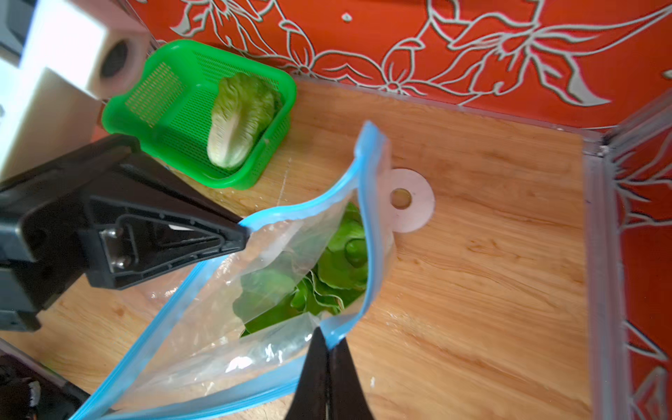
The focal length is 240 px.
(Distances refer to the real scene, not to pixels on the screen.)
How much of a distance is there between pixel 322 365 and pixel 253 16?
673 mm

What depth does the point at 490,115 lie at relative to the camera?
513 millimetres

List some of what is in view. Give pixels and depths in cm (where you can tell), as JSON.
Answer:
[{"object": "white disc", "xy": [416, 200], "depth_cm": 44.9}, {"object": "green mesh basket", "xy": [276, 79]}]

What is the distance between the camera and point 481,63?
46.6cm

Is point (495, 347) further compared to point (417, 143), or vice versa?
point (417, 143)

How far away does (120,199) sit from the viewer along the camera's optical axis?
0.439 ft

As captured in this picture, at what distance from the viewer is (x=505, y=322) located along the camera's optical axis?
37.1 cm

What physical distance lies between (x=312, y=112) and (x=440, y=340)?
1.636 feet

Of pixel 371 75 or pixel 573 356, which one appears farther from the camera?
pixel 371 75

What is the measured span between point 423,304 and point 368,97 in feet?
1.433

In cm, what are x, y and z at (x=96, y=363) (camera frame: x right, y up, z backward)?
(-41.0, -26.2, -41.4)

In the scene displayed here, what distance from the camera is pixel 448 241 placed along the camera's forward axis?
0.425 metres

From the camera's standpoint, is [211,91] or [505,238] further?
[211,91]

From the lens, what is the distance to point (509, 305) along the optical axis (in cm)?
37.9

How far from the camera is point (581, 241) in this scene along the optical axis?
15.80 inches

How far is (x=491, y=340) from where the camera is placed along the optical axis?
0.365 meters

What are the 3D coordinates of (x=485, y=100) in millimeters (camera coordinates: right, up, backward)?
(350, 216, -523)

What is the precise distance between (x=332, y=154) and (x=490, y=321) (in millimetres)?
398
